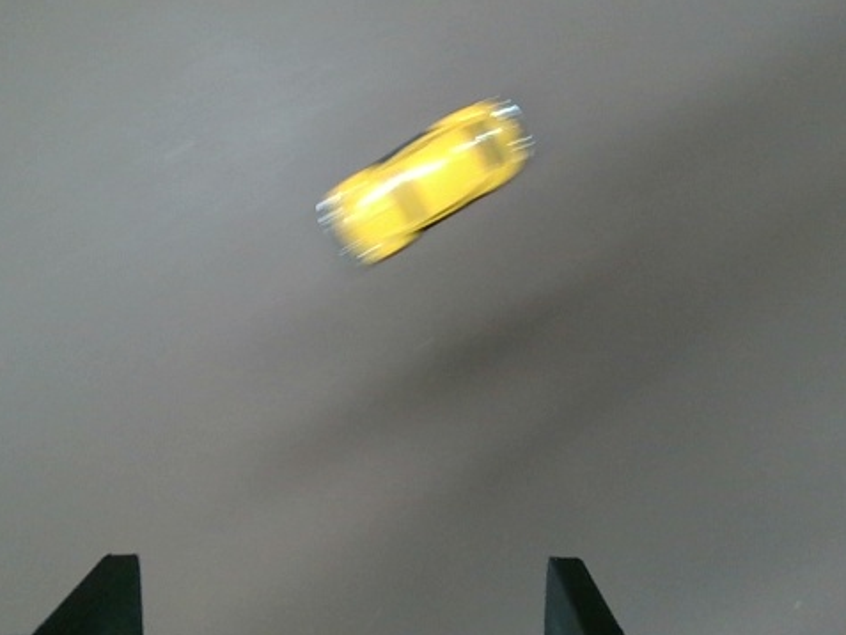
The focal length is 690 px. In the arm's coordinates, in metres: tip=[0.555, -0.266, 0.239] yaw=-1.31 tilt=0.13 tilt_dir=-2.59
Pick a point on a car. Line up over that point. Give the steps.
Car: at (426, 183)
Going straight down, the gripper lands at: (357, 332)
Offset right in the image ≈ 0.039 m
Offset up in the image ≈ 0.086 m
Image right, in the arm's axes = (cos(yaw), sin(yaw)) = (cos(-1.31), sin(-1.31)) = (0.258, -0.966)
Image up, in the arm's axes = (-sin(yaw), cos(yaw)) = (0.966, 0.258)
Move = offset right * image right + offset up * image up = 0.039 * (0.258, -0.966) + 0.086 * (0.966, 0.258) = (0.093, -0.015) m
New position = tip + move = (0.555, -0.266) + (0.093, -0.015) = (0.648, -0.281) m
Length of the move = sqrt(0.093^2 + (-0.015)^2) = 0.094 m
Lined up already (within 0.02 m)? 0.094 >= 0.02, so no
